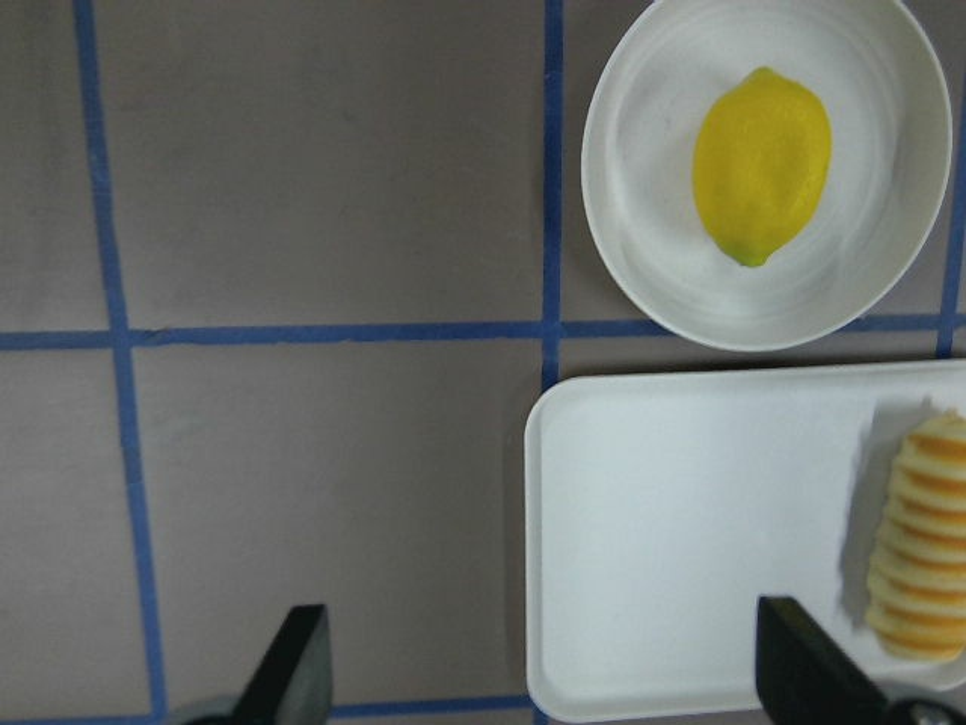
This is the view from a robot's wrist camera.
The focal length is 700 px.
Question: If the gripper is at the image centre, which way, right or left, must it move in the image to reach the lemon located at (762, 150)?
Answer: right

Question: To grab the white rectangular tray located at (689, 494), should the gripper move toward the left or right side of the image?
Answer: right

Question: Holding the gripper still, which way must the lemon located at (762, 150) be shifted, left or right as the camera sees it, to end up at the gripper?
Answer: left

